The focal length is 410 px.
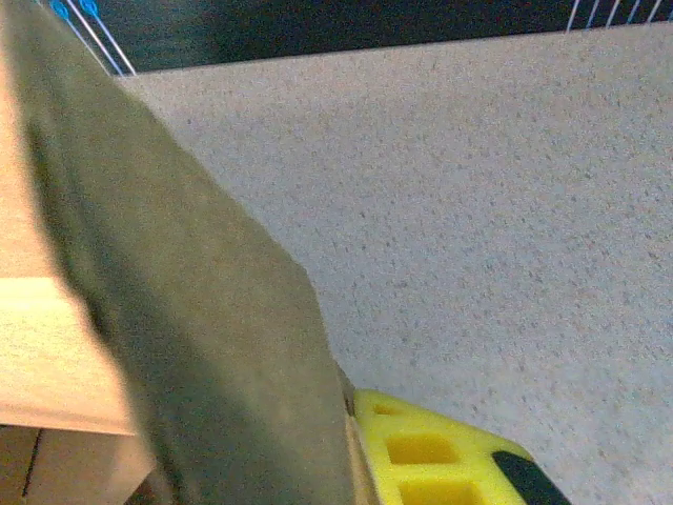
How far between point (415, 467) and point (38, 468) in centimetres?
32.3

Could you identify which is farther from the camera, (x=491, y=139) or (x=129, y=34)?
(x=129, y=34)

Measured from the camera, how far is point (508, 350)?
0.291 metres

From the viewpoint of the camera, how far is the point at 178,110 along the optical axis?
18.38 inches

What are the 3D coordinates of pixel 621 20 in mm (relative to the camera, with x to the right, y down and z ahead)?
(286, -238, 411)

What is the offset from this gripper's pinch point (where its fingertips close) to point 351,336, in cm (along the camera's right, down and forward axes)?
(0.9, 2.6, 22.2)

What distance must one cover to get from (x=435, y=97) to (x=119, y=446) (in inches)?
15.83

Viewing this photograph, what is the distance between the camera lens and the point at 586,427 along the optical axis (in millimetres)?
262

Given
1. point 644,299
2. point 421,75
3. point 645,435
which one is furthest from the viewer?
point 421,75

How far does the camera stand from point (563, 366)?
28.0 cm

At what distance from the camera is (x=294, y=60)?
0.471 m

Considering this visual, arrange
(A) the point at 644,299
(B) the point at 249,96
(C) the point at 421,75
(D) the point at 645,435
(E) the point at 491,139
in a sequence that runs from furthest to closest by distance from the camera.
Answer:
(B) the point at 249,96, (C) the point at 421,75, (E) the point at 491,139, (A) the point at 644,299, (D) the point at 645,435

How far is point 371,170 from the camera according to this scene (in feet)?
1.255

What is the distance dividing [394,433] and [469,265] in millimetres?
272

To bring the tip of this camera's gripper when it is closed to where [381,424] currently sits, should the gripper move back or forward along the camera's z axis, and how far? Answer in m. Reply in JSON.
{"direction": "back", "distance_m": 0.018}

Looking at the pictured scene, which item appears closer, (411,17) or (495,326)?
(495,326)

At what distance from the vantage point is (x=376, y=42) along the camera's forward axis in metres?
0.461

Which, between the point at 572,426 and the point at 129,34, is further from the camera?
the point at 129,34

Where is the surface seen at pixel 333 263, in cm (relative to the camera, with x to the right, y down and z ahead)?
(-0.4, 0.6, 34.6)

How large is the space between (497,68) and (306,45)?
0.697ft

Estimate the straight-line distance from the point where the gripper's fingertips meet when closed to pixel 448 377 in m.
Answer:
0.217

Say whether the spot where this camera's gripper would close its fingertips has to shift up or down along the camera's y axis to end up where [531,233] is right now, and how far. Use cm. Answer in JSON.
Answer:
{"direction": "up", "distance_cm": 5.4}

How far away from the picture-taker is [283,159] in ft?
1.334

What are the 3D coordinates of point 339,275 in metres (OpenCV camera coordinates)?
(0.001, 0.015, 0.340)

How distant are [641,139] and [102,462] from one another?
0.489 meters

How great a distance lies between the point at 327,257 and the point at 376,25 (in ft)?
0.894

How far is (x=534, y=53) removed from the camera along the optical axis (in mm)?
415
